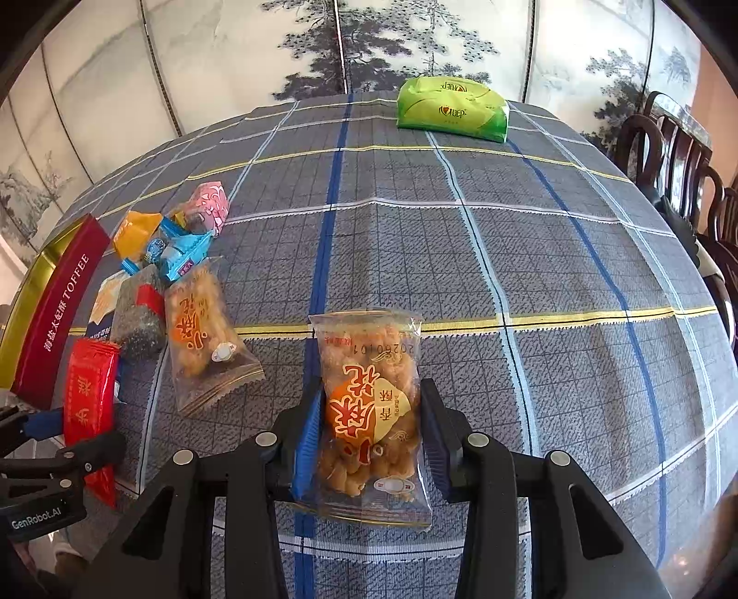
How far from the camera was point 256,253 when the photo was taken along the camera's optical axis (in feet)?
0.613

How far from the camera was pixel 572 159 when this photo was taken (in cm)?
26.2

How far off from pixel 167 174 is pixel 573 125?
105.4 cm

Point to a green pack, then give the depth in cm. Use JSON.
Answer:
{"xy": [452, 111], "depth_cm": 25.4}

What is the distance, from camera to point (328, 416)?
0.331ft

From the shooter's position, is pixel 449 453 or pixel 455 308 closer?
pixel 449 453

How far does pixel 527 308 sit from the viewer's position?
0.148 metres

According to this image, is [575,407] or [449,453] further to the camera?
[575,407]

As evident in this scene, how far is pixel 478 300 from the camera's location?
0.153 meters

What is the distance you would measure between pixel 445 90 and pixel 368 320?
0.318m

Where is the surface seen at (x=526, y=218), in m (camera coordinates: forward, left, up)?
(0.193, -0.124, 0.074)

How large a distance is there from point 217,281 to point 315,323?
0.272ft

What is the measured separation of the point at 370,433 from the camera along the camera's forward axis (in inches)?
3.77

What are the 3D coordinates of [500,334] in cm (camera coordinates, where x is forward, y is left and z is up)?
(14.2, -7.0, -1.2)

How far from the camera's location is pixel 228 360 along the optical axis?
12.7cm

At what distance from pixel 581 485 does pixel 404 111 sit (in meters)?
0.362

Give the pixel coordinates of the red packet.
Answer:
[90,396]

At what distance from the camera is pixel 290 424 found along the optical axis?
0.082 m

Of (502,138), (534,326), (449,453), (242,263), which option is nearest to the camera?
(449,453)
